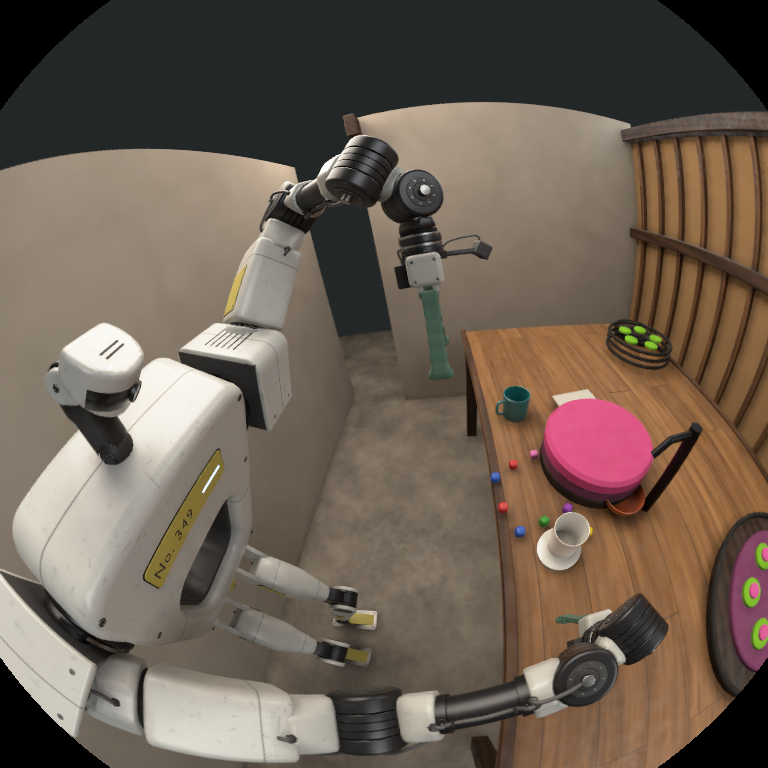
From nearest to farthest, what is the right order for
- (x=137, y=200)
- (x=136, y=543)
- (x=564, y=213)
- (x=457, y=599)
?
(x=136, y=543) < (x=137, y=200) < (x=457, y=599) < (x=564, y=213)

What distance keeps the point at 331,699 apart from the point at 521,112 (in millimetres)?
2535

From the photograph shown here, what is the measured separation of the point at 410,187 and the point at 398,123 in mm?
1724

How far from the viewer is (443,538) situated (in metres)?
1.398

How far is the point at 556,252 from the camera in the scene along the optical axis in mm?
1614

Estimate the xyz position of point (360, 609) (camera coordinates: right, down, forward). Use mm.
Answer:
(-119, 1143, 1121)

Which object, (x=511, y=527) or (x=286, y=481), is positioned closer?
(x=511, y=527)

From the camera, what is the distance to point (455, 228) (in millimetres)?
1663

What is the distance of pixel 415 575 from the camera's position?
124.4 centimetres

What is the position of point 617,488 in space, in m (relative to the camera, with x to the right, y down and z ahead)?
(0.608, 0.272, 0.529)

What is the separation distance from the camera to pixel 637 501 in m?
0.532

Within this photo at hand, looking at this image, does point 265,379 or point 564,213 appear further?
point 564,213

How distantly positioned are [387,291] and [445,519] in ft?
5.170

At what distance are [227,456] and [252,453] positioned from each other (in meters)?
0.905

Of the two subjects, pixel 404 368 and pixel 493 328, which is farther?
pixel 404 368

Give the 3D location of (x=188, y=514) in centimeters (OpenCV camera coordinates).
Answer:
(-24.8, 16.6, 27.4)

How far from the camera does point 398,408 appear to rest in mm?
2454

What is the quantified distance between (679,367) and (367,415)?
2.323 m

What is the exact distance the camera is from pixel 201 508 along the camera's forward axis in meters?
0.310

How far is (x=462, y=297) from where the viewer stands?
1936 millimetres

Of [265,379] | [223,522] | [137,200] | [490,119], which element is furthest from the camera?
[490,119]

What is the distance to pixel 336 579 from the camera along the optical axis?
128.4 centimetres

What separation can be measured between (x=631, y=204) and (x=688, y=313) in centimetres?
92.5
